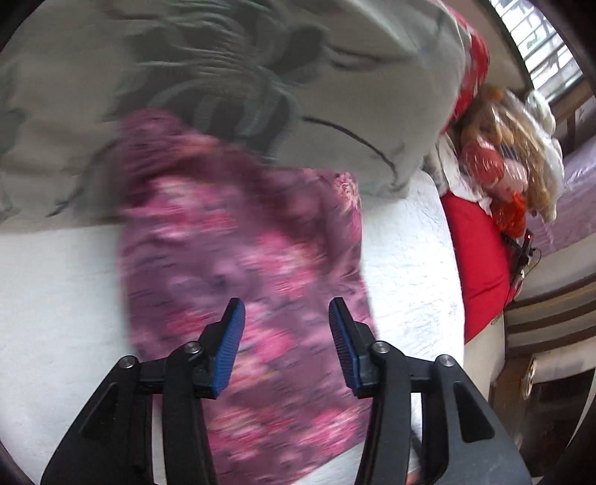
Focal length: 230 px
### What distance separates the point at (378, 95) from the camera in centimeters? A rough figure will do. Write numbers in words.
Thirteen centimetres.

### Give me the depth of the point at (367, 378). [centimeters] A rough figure will do. Write numbers in words.
Seven centimetres.

### which is deeper the point at (410, 198) or the point at (434, 310)
The point at (410, 198).

### What's the length of the vector from the point at (378, 95) to the point at (367, 378) in centimeters? A rough figure will do. Write numbers in words.
Seventeen centimetres.

### depth from camera for the point at (376, 305)
[centimeters] A rough figure will do. Write numbers in words.
Twenty-seven centimetres.

### Can you tell how much farther the camera is from the point at (407, 316) than from the point at (197, 80) in centimeters? A rough figure will do. Write numbers in words.
Nineteen centimetres.

### What distance is there between the point at (434, 310) and the point at (407, 316) in centimeters? A rough figure will do. Write numbers in words.
Seven centimetres.

